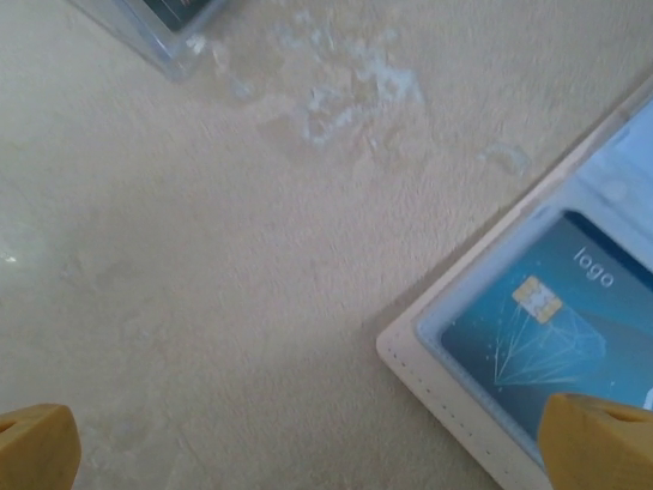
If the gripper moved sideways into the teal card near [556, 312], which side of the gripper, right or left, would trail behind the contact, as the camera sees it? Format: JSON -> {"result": "left"}
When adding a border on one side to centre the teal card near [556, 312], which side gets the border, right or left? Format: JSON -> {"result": "right"}
